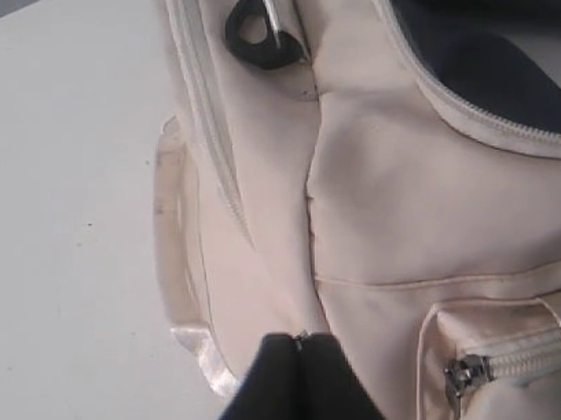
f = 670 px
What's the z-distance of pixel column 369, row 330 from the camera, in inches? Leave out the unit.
8.8
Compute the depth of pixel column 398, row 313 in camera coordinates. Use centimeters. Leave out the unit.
21.7
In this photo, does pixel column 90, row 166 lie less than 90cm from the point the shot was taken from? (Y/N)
Y.
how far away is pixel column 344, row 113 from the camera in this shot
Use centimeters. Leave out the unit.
23.7
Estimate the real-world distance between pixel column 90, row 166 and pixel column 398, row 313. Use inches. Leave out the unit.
13.6
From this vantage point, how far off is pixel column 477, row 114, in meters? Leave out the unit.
0.208
